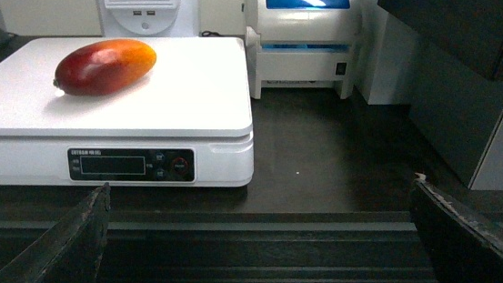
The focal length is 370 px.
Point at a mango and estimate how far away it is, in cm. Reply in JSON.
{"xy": [105, 66], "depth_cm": 40.0}
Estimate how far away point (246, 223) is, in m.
0.394
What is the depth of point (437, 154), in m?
0.474
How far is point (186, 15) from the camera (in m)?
0.674
